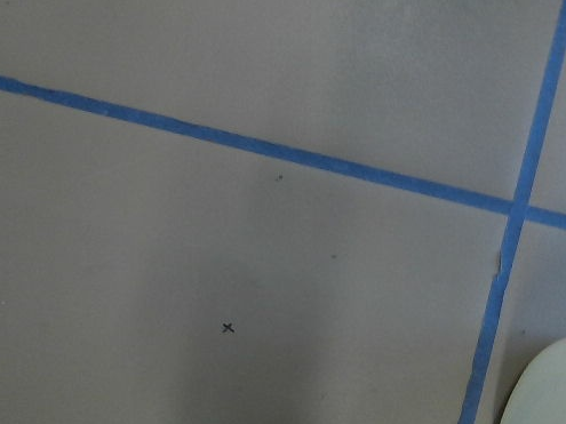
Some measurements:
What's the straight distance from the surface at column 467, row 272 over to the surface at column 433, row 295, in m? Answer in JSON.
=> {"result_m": 0.027}
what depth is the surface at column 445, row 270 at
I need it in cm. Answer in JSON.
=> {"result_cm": 34.3}
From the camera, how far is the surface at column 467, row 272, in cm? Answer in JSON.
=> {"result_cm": 34.2}
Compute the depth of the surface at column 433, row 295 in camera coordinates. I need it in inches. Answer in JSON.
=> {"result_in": 13.5}
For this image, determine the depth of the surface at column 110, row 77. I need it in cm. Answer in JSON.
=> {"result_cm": 37.6}
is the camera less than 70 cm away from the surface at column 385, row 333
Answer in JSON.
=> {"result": true}
